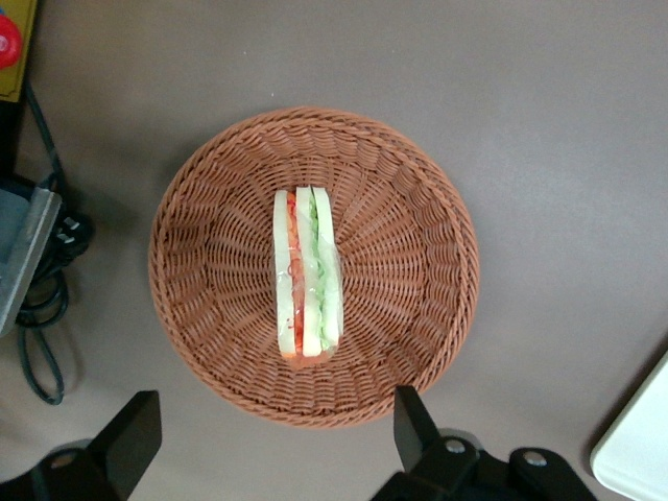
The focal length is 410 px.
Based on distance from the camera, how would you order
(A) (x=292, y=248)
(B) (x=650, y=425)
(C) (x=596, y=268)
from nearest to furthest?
(A) (x=292, y=248) < (C) (x=596, y=268) < (B) (x=650, y=425)

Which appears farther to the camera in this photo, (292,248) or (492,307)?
(492,307)

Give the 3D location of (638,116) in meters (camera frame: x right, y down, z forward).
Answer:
(0.267, -0.124, 0.356)

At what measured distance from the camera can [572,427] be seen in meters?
0.43

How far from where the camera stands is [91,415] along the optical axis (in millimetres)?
471

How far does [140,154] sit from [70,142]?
0.07m

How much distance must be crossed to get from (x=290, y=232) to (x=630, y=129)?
0.32 meters

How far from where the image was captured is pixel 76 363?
45.6 cm

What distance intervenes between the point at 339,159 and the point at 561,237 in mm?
224

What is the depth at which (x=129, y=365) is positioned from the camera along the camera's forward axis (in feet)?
1.48

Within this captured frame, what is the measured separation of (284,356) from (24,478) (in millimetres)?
203

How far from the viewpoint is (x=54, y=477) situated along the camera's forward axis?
9.3 cm

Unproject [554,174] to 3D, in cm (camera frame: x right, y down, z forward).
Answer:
(20.1, -7.5, 37.2)

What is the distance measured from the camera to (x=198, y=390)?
1.484 feet

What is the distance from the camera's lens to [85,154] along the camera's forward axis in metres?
0.40

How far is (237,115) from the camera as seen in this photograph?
38.0 centimetres

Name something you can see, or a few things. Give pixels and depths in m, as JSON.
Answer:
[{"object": "sandwich", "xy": [305, 278], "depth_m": 0.316}, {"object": "round reddish-brown basket", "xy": [198, 312], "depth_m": 0.402}, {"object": "cream tray", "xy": [638, 452], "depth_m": 0.426}]

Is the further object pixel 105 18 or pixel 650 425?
pixel 650 425
